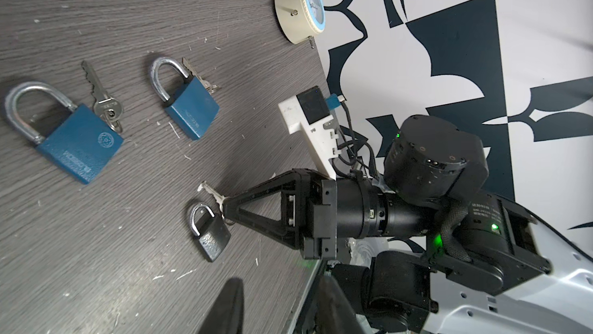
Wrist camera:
> Were the blue padlock @ <81, 145> swapped with the silver key @ <210, 87>, would the blue padlock @ <81, 145> move toward the left side of the frame?
No.
> Splitting the image with a vertical line between the silver key @ <210, 87> and the blue padlock @ <81, 145>, is the silver key @ <210, 87> in the right or left part?
Right.
> If the gripper sweeps from the far right of the camera view to the far left, does it pass the black padlock @ <213, 236> before or after passing its current position?
After.
> Would a stick that only spans the distance from the camera to the blue padlock @ <81, 145> be long enough to touch the black padlock @ <213, 236> from the camera?
No.
